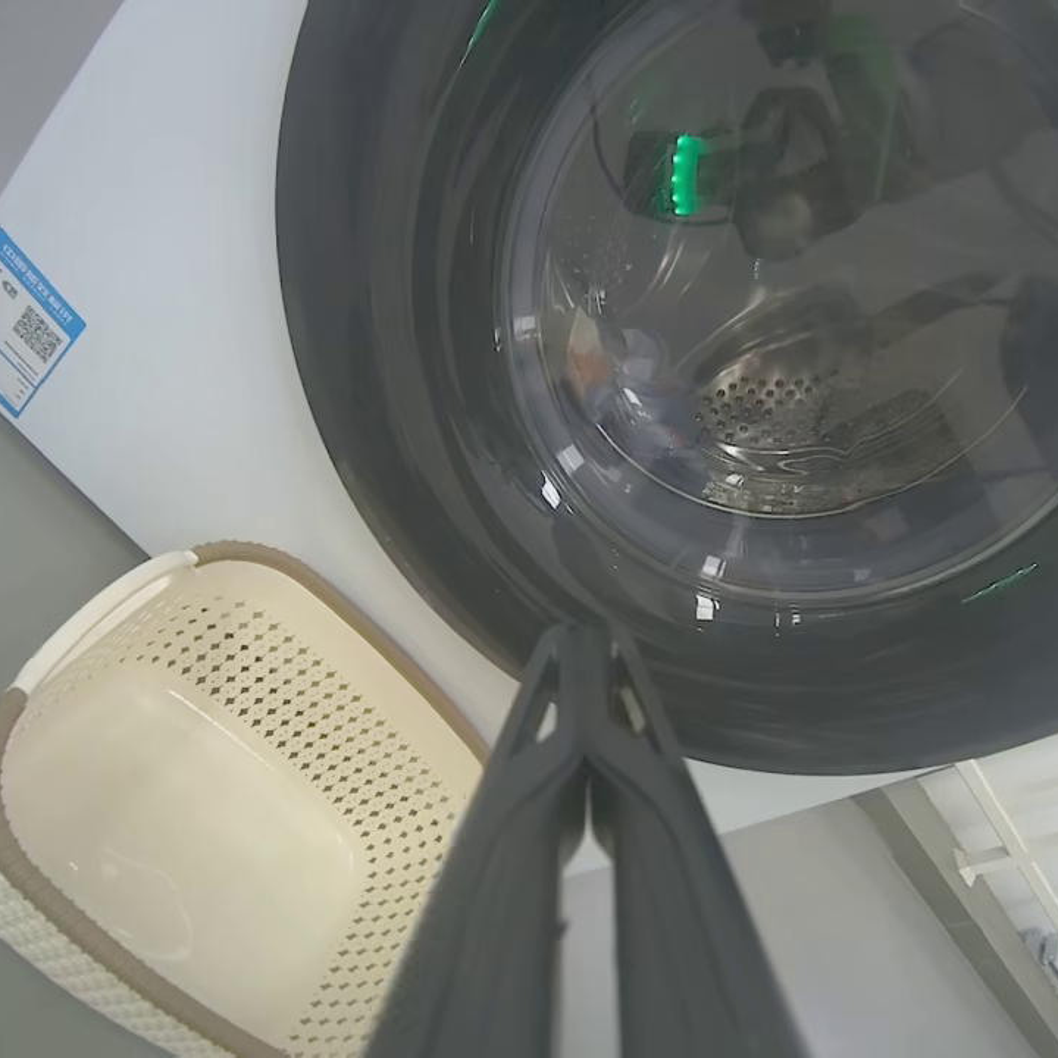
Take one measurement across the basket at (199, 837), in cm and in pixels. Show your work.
Actual size: about 23.1 cm
Edges: (103, 1012), (336, 593)
Size in the image = sqrt((336 - 103)^2 + (1012 - 593)^2) = 479 px
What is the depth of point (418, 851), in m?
0.495
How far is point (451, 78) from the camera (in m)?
0.284
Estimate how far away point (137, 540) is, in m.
0.477
